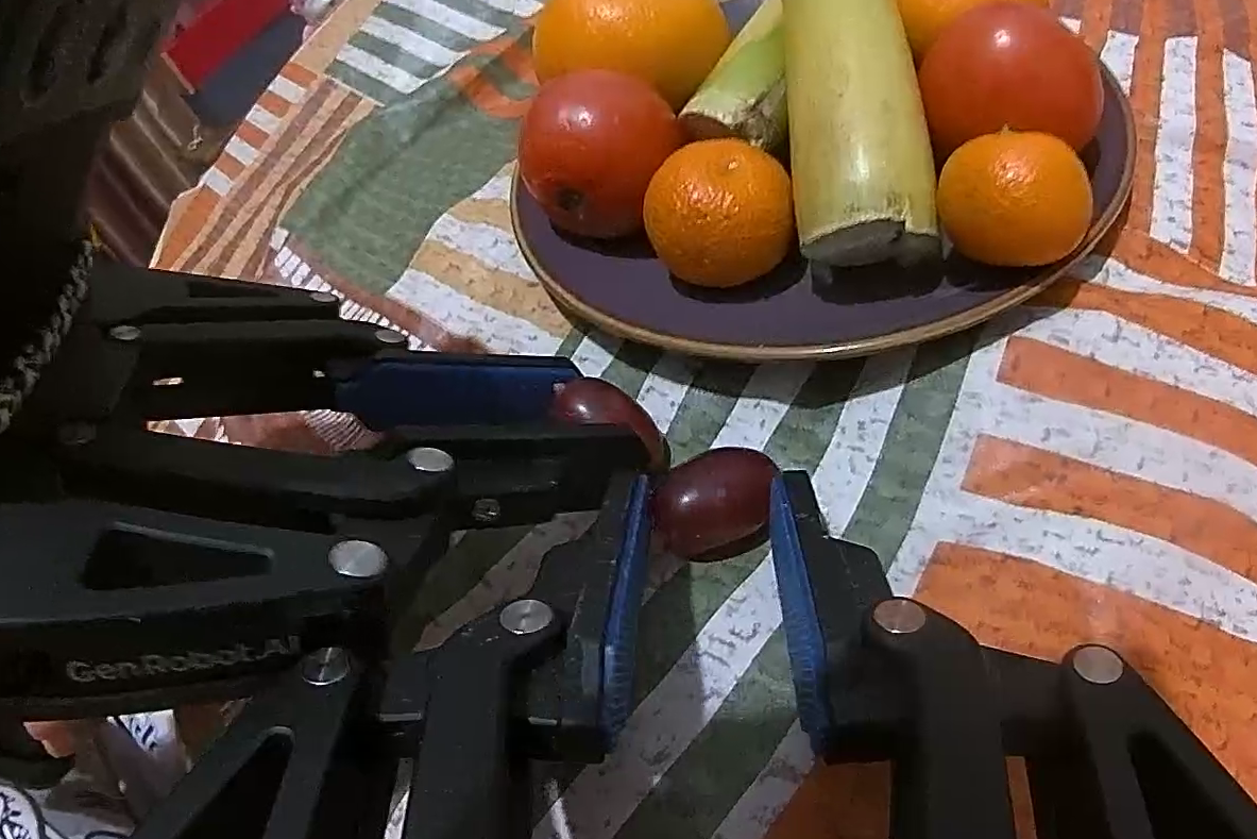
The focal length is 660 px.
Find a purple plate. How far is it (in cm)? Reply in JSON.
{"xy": [617, 288], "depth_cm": 16.8}
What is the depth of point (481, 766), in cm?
5.4
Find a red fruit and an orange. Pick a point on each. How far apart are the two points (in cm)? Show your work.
Red fruit: pixel (594, 135), depth ~ 16.0 cm
Orange: pixel (718, 206), depth ~ 14.9 cm
Gap across the image ~ 3.8 cm
Depth gap = 16.0 - 14.9 = 1.1 cm
Straight-line distance = sqrt(gap across the image**2 + depth gap**2) = sqrt(3.8**2 + 1.1**2) = 4.0 cm
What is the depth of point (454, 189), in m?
0.237
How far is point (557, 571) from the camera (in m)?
0.089
